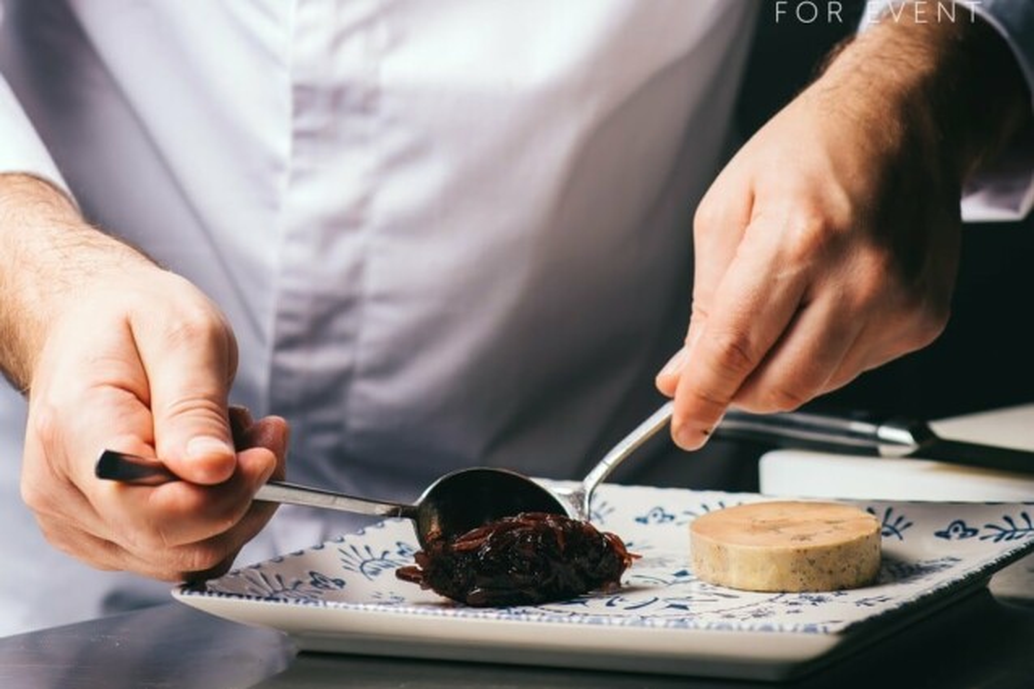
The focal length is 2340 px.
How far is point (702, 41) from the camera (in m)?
0.858
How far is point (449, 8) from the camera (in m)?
0.825
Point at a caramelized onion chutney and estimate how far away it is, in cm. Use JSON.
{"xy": [522, 561], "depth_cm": 67.1}
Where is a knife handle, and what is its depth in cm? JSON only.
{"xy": [825, 433], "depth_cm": 84.6}
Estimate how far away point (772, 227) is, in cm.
69.8
